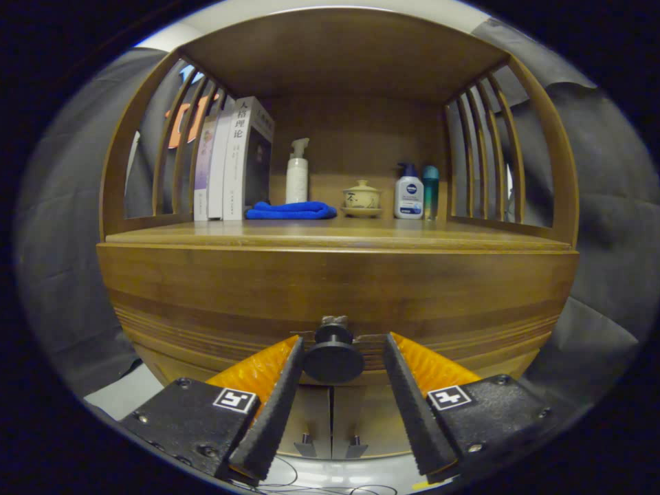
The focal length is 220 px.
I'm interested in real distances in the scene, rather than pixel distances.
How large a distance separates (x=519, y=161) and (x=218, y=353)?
44.8cm

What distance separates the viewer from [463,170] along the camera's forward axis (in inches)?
15.12

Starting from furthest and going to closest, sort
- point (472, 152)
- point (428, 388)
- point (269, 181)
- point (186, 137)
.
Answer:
point (269, 181) → point (472, 152) → point (186, 137) → point (428, 388)

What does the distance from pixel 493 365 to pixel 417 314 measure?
0.460 ft

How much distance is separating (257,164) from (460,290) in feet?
1.33

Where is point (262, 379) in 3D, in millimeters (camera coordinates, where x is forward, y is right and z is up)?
(86, -34, -73)

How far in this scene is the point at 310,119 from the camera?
439 millimetres

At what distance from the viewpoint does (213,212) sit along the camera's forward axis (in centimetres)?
34.0

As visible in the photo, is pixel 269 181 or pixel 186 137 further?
pixel 269 181

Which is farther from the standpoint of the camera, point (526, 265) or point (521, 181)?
point (521, 181)

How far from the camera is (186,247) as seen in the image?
0.461 ft

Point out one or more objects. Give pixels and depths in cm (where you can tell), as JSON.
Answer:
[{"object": "folded blue cloth", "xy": [291, 210], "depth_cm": 34.8}, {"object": "white spray bottle", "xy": [297, 173], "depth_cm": 42.6}, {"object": "wooden countertop", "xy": [447, 237]}, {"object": "lotion bottle", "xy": [408, 193], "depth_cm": 43.1}, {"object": "lidded tea bowl", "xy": [362, 198], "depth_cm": 39.9}]

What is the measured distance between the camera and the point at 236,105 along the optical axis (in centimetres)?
29.3

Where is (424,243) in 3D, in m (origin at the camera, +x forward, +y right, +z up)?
(0.136, 0.062, 0.004)

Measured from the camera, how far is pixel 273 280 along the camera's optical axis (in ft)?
0.45

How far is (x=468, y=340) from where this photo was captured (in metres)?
0.14

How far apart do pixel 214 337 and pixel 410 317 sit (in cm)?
15.6

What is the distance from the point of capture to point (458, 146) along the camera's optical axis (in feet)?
1.25
